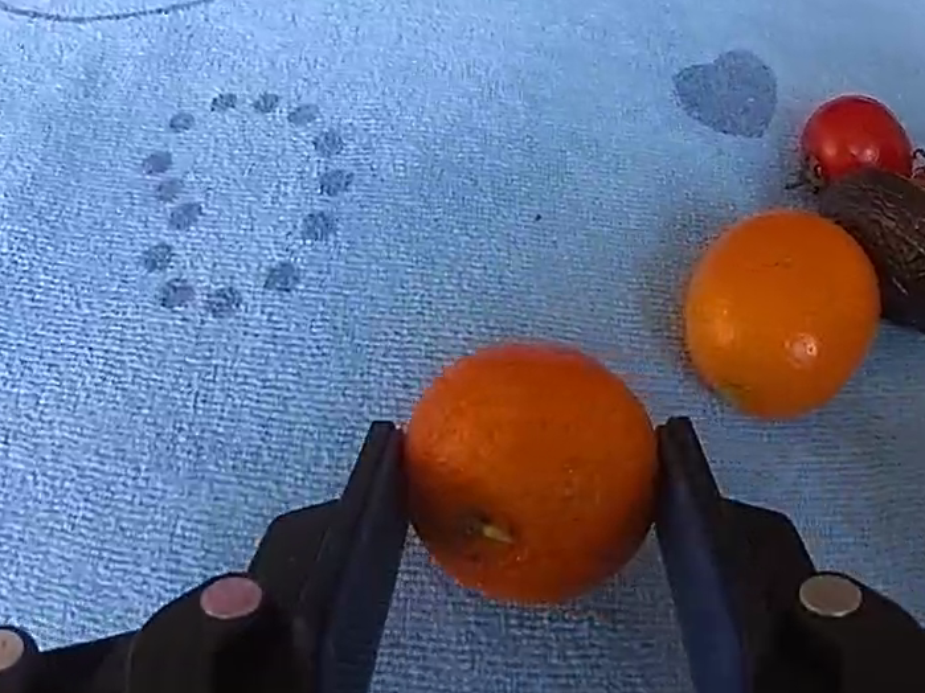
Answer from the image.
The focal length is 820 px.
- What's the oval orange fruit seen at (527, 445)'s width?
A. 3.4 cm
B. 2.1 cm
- A
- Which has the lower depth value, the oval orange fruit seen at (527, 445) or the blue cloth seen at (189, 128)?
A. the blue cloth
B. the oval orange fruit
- B
